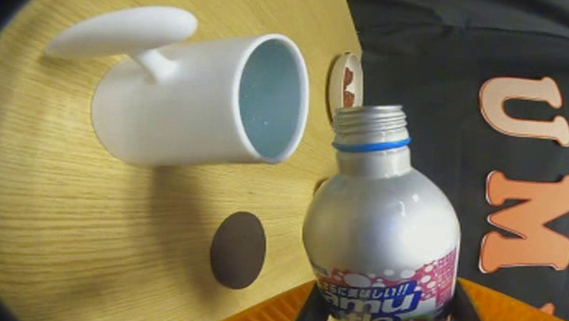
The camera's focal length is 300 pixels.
From where the picture was taken, the spot at pixel (539,137) is about 63 centimetres away.
The distance from the camera to the bottle @ (381,240) is 9 centimetres.
The camera is separated from the spot at pixel (493,195) by 67 centimetres.
From where the picture was taken, the cup @ (203,102) is about 12 centimetres away.
distance from the bottle @ (381,240) to the spot at pixel (187,277) is roughly 19 centimetres
Of the spot at pixel (199,223) and the spot at pixel (512,28), nearest the camera position is the spot at pixel (199,223).
Seen from the camera, the spot at pixel (129,166) lies at a depth of 19 centimetres.
Along the camera's viewing axis, the spot at pixel (187,277) is 23 centimetres out.
